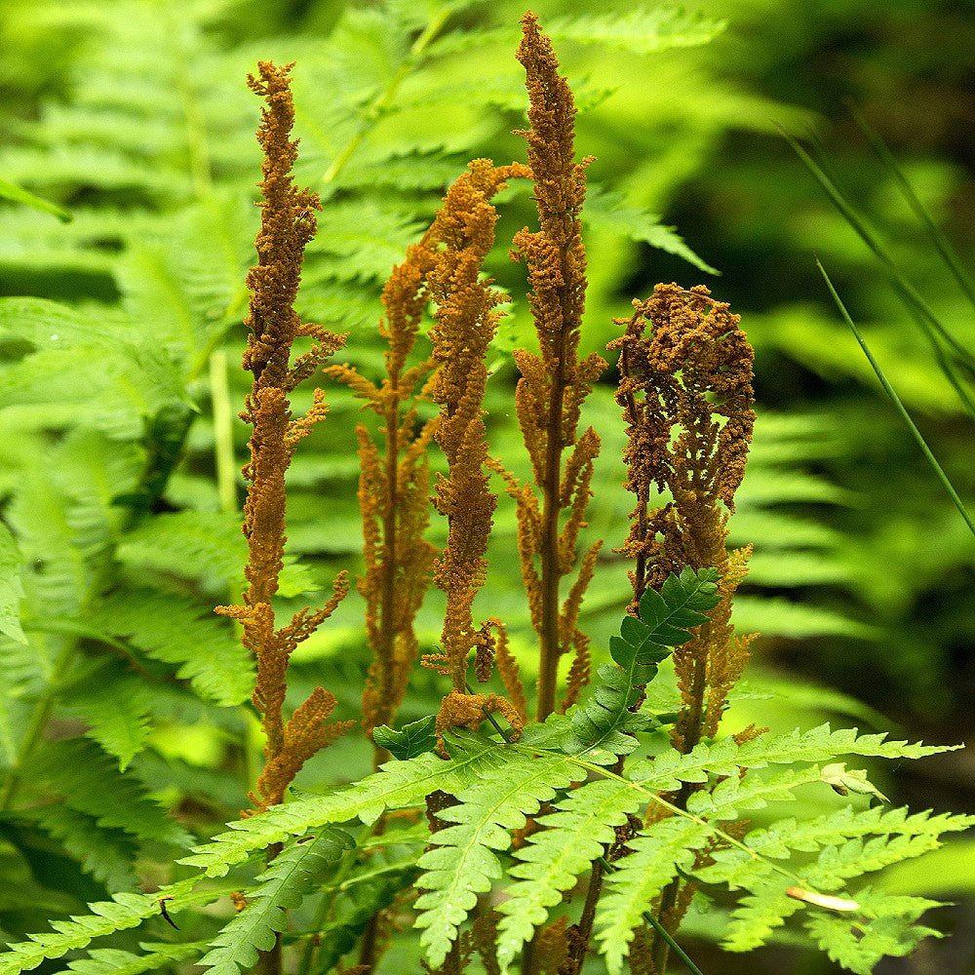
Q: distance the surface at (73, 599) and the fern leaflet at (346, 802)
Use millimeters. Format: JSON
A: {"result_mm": 254}
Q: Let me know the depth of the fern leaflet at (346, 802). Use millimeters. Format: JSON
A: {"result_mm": 448}
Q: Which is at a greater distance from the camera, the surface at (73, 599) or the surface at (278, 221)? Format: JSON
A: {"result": "surface at (73, 599)"}
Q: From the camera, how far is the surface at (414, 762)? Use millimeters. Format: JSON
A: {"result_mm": 461}
